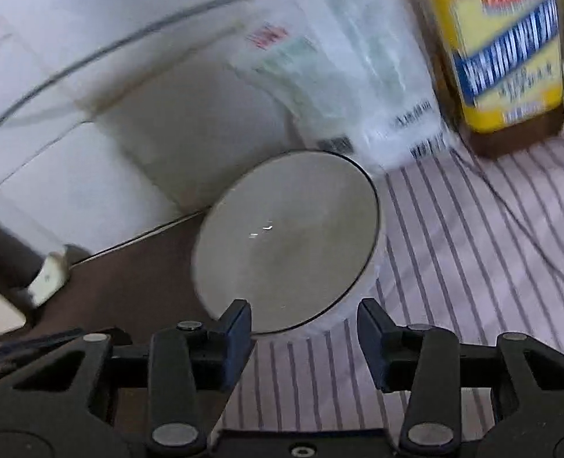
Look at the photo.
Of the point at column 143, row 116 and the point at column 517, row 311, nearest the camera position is the point at column 517, row 311.
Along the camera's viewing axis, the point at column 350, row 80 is 0.243 meters out.
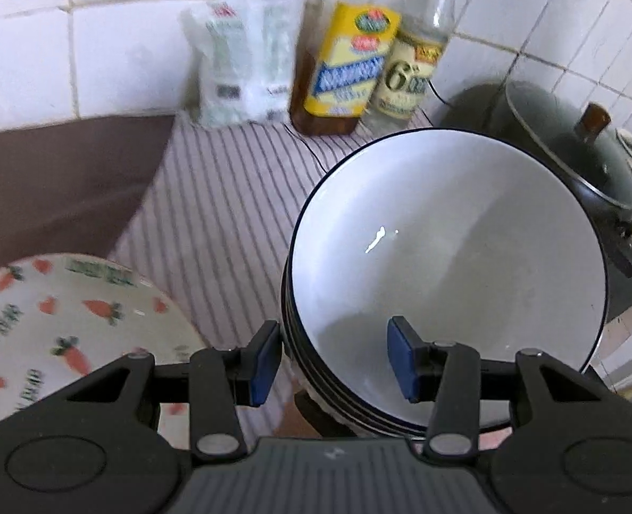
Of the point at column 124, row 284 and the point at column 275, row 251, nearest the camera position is the point at column 124, row 284.
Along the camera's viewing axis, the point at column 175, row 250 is 0.300 meters out.
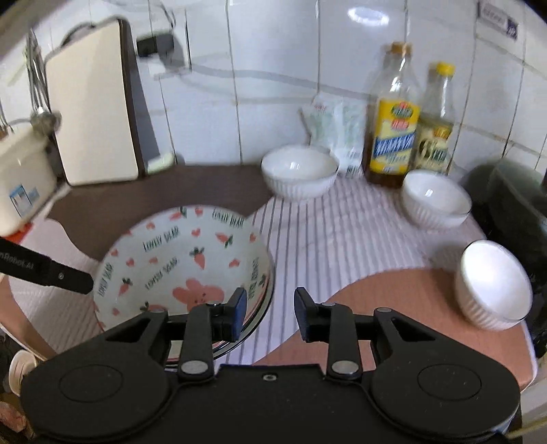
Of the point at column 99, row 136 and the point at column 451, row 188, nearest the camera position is the point at column 451, row 188.
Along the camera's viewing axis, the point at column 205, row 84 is 0.403 meters out.
